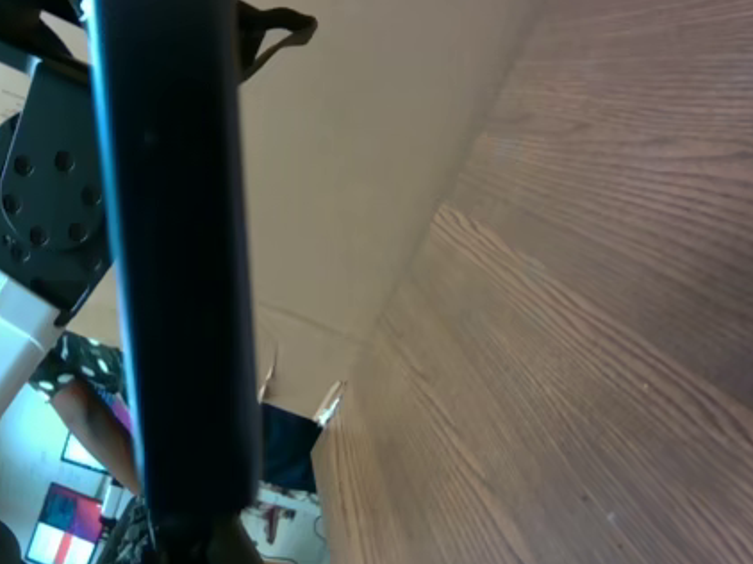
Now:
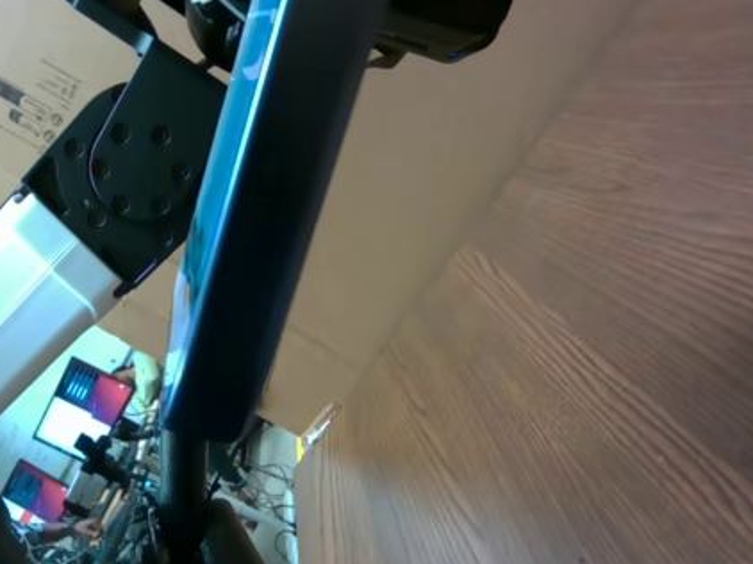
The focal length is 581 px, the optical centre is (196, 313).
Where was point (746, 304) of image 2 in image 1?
[706, 222]
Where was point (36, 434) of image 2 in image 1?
[64, 456]
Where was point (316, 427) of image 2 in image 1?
[327, 407]
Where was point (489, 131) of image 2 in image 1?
[449, 89]
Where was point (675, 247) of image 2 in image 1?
[636, 176]
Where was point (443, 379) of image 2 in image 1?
[438, 340]
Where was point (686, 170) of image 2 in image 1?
[637, 99]
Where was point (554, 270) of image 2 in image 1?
[527, 217]
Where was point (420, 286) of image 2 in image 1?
[406, 253]
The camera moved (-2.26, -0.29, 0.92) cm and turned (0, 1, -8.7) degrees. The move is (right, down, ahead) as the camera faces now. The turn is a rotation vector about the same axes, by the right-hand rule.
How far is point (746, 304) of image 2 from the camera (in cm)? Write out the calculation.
Same point in image 1: (706, 222)
Lens distortion: too large to triangulate
Depth: about 35.4 cm
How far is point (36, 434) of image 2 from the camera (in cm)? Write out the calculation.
Same point in image 1: (64, 456)
Lens distortion: small
With the camera's turn undone = (64, 456) rotated by (0, -1, 8.7) degrees = (33, 434)
Disparity in x = 33 - 36 = -3 px, too small to triangulate
Depth: about 367.2 cm
